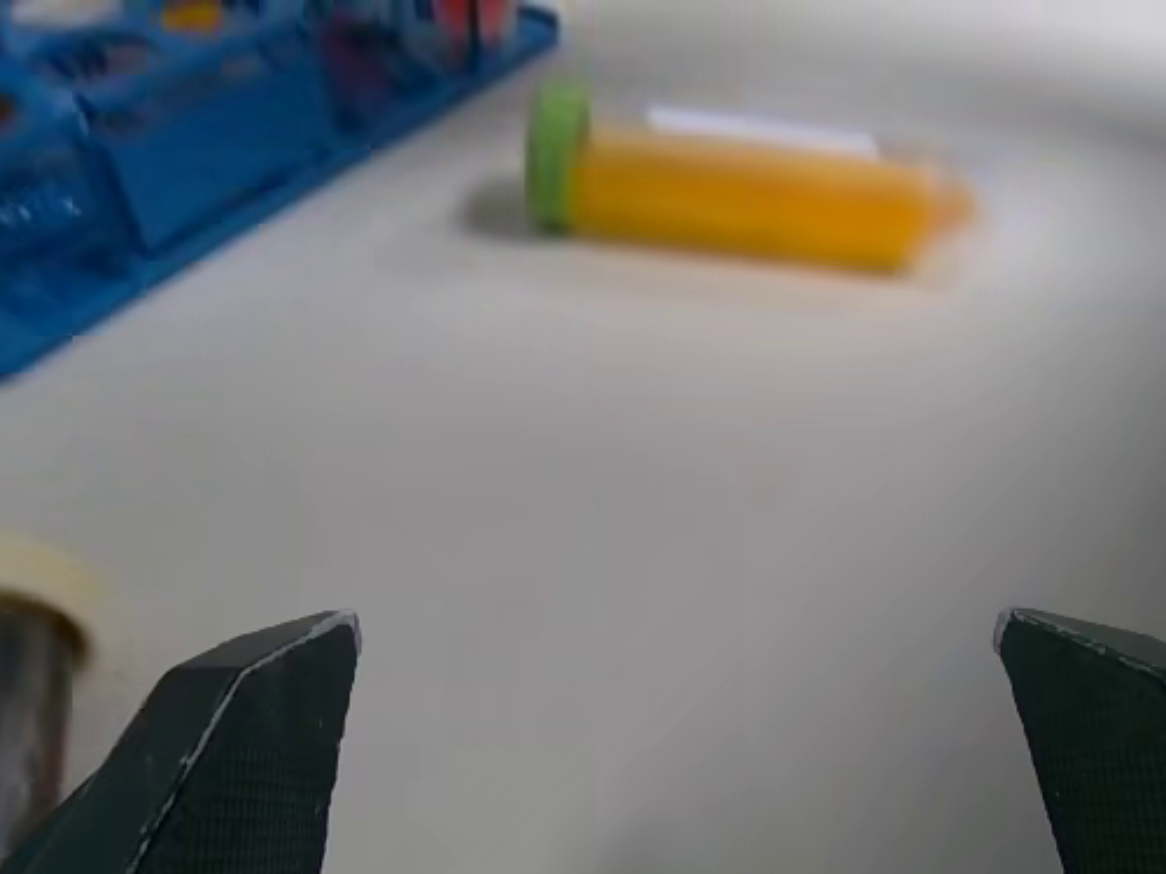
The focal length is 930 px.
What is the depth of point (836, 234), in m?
0.231
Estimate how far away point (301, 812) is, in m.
0.083
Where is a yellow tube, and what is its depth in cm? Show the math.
Position in the image: (602, 180)
Edges: (529, 150), (930, 240)
Size in the image = √((930 - 529)² + (240 - 150)²) = 411 px
Physical size ≈ 10.3 cm
Distance = focal length × physical size / size in the image = 930 × 10.3 / 411 = 23.3 cm
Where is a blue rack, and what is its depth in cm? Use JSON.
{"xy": [43, 173], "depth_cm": 20.4}
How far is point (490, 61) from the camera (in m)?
0.315
